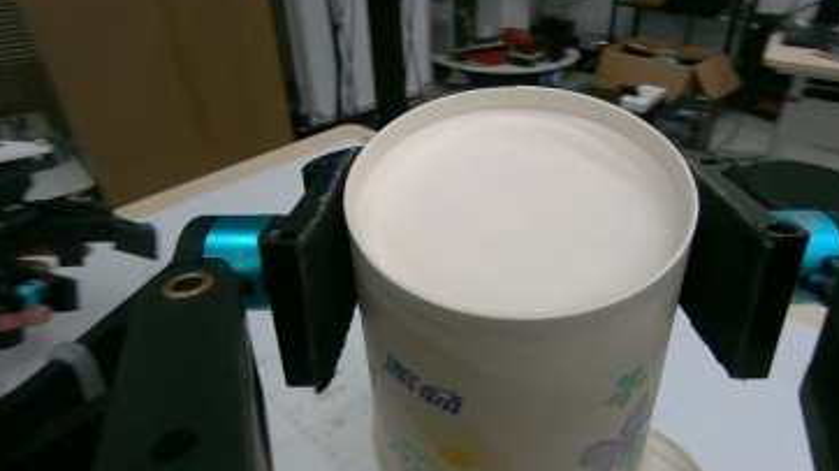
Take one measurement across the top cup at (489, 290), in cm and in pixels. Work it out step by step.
Actual size ≈ 5.1 cm
Edges: (358, 295), (680, 285)
Size in the image = √((680 - 358)² + (295 - 285)²) = 322 px
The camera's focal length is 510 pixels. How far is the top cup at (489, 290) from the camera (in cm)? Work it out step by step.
Depth = focal length × actual size / size in the image = 510 × 5.1 / 322 = 8.1 cm
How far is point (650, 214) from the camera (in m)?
0.083
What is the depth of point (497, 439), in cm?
8.2
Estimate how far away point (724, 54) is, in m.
2.708
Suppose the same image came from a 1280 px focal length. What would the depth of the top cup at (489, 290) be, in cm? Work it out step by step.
Depth = focal length × actual size / size in the image = 1280 × 5.1 / 322 = 20.3 cm
